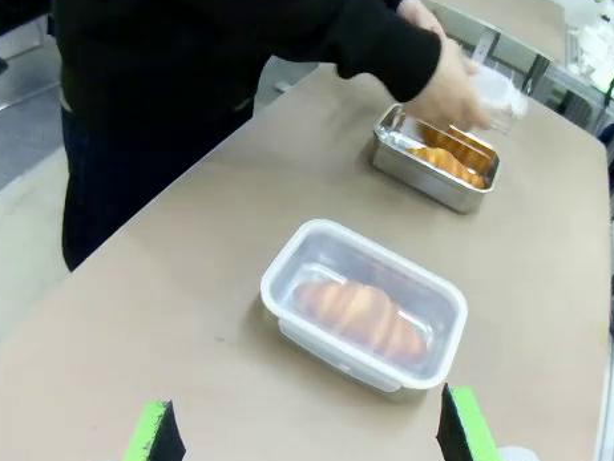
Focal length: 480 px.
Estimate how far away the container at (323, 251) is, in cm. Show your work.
Real span ≈ 19.4 cm
Edge pixels: (272, 261), (453, 358)
Apparent span = sqrt((453 - 272)^2 + (358 - 261)^2) = 205 px
Distance from the camera = focal length * real span / apparent span = 480 * 19.4 / 205 = 45.4 cm
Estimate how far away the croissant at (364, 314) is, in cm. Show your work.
Real span ≈ 14.0 cm
Edge pixels: (304, 284), (426, 346)
Apparent span = sqrt((426 - 304)^2 + (346 - 284)^2) = 137 px
Distance from the camera = focal length * real span / apparent span = 480 * 14.0 / 137 = 49.1 cm
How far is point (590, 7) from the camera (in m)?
2.393
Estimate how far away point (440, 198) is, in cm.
63.8
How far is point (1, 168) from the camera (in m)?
1.718
